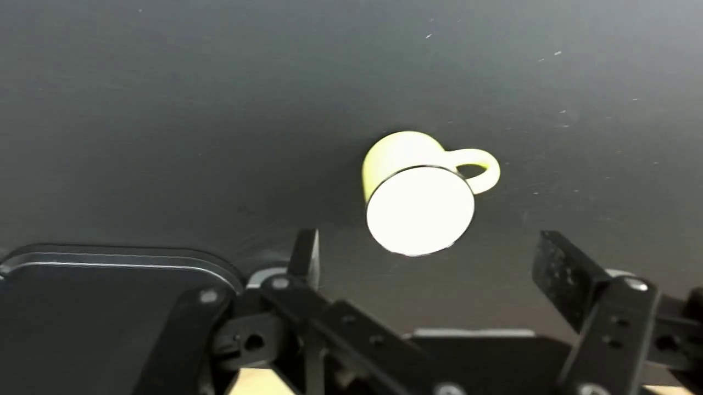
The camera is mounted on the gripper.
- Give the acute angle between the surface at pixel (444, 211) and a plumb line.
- ~85 deg
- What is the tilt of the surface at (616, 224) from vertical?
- ~90 deg
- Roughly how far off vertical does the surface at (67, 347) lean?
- ~11 deg
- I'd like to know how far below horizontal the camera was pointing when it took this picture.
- ~57 deg
